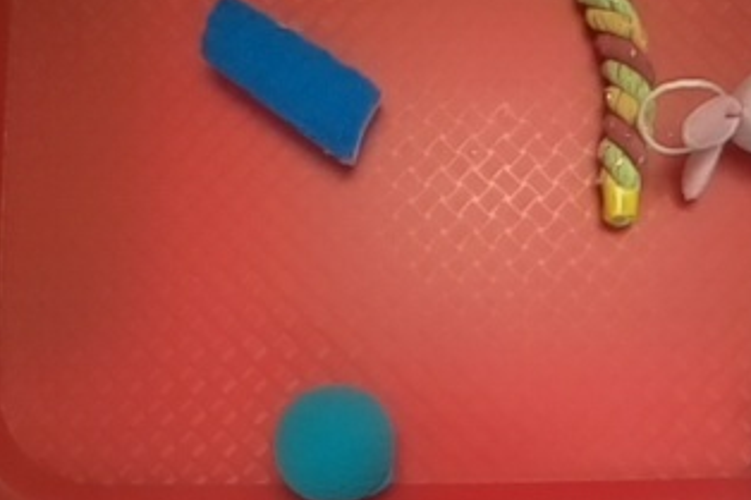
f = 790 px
range to the blue sponge at x=292, y=77 (cm): 27.1
range to the tray at x=462, y=302 (cm): 28.3
the blue sponge at x=292, y=77 width estimate (cm): 2.9
